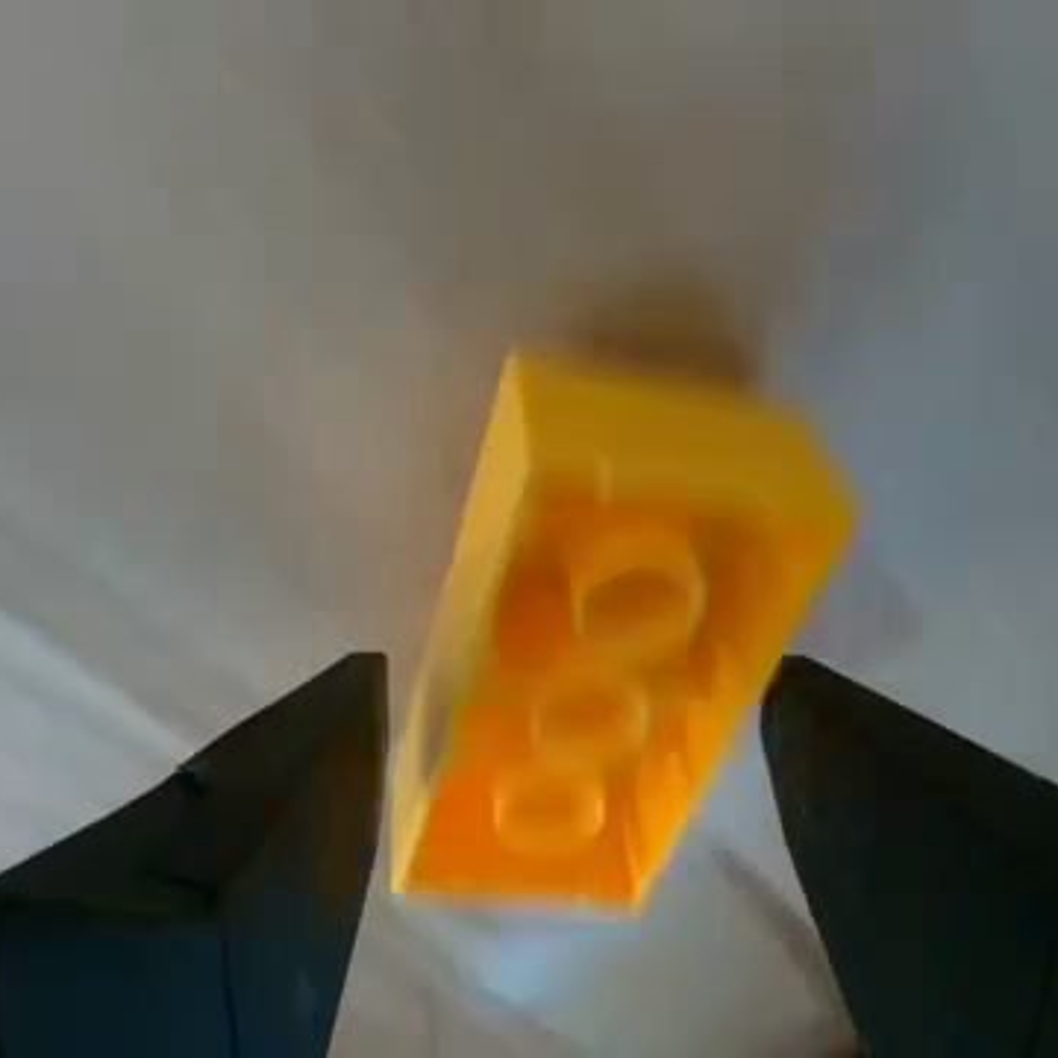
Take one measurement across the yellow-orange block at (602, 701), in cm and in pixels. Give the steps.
Actual size ≈ 6.9 cm
Opposite edges: (544, 904), (704, 351)
Size in the image = √((704 - 544)² + (904 - 351)²) = 576 px
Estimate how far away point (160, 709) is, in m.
0.132
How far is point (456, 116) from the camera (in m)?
0.088
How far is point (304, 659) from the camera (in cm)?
12.8
